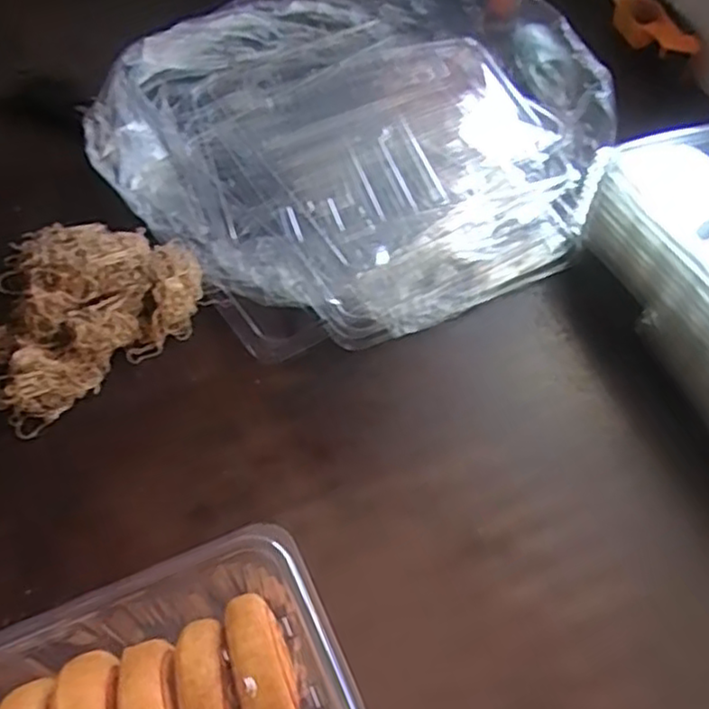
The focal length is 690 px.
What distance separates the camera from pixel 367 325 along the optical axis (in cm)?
70.5

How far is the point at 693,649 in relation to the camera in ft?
1.81

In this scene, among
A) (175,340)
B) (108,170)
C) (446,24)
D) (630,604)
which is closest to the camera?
(630,604)

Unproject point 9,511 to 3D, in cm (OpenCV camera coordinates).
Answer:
(-30.3, 13.7, 60.9)

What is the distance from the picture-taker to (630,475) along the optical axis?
2.098 feet

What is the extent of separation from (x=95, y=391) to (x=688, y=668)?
571 millimetres

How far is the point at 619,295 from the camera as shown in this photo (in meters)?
0.74

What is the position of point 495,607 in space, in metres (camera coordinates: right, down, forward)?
(0.117, 0.209, 0.576)

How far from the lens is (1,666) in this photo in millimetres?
448

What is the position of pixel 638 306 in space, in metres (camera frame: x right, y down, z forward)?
(0.304, -0.052, 0.739)

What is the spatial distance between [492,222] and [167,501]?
0.45m

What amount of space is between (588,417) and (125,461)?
17.27 inches

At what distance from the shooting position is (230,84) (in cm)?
89.3

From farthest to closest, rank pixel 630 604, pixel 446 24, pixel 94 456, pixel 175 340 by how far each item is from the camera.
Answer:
pixel 446 24, pixel 175 340, pixel 94 456, pixel 630 604

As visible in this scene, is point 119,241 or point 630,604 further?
point 119,241

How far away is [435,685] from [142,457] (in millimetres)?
320

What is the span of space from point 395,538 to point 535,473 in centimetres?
14.3

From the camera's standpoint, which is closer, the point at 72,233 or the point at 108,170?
the point at 72,233

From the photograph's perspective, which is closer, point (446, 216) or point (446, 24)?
point (446, 216)

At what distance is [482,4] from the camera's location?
91.2 centimetres

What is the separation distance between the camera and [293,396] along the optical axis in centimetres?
67.5

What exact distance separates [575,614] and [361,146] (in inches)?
21.49

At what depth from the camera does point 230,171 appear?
2.710ft
